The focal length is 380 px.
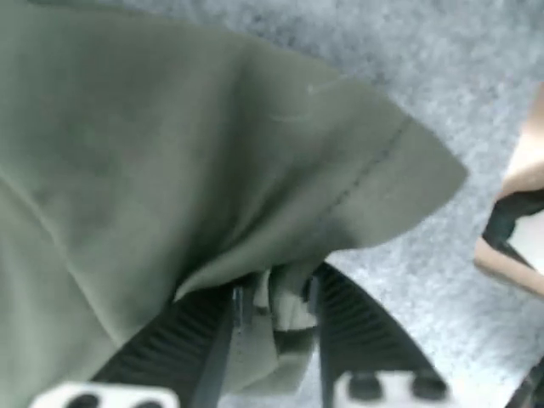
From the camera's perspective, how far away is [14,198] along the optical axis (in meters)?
0.098

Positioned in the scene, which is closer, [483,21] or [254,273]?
[483,21]

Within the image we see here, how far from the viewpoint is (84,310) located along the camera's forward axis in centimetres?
11.9

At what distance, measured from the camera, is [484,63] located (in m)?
0.091

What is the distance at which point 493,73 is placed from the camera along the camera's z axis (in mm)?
93

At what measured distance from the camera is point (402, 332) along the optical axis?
93 millimetres

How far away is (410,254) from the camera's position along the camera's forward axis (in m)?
0.124

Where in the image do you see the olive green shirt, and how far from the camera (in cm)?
[170, 144], 9.4 cm

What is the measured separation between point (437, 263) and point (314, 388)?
76mm

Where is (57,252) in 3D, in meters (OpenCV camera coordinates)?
(-0.059, 0.013, 0.106)

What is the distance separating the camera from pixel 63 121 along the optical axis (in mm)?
87

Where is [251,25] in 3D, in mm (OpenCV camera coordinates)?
(-4, -39, 83)

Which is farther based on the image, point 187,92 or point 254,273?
point 254,273

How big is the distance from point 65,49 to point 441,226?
4.32 inches

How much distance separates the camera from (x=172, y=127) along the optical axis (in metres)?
0.091

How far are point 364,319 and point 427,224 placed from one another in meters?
0.039

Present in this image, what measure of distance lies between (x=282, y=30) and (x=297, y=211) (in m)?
0.046
